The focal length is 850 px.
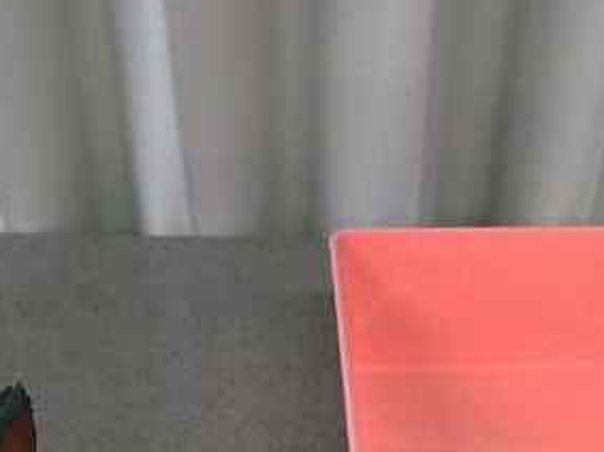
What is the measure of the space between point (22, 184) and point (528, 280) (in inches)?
16.66

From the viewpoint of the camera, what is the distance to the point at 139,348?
1.934ft

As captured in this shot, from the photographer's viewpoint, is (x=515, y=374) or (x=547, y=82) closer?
(x=515, y=374)

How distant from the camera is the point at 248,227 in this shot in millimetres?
740

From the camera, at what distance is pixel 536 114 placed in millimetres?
664

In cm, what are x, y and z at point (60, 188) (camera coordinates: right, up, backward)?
(-20.8, 3.2, -73.2)

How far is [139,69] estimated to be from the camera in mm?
663

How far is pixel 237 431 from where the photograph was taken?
51.6 centimetres

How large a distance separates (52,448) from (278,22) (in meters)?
0.353

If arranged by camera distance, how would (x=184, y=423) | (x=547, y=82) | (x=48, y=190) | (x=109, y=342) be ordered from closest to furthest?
(x=184, y=423) → (x=109, y=342) → (x=547, y=82) → (x=48, y=190)

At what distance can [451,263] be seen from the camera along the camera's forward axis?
528mm

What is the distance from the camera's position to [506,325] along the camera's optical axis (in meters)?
0.551

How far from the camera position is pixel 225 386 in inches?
21.75

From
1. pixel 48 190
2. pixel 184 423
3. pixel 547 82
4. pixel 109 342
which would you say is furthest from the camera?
pixel 48 190

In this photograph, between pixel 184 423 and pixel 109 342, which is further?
pixel 109 342

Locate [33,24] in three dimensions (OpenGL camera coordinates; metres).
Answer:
(-0.208, 0.156, -0.656)

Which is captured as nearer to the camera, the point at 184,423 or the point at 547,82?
the point at 184,423

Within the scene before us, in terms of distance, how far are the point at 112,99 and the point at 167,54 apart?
86 millimetres

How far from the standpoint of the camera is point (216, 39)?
646 mm

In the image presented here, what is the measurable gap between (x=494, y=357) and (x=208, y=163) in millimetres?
280

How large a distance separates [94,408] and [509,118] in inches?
15.26

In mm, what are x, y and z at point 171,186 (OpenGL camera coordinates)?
(-109, 33, -712)

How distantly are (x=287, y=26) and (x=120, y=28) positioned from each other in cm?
12.9
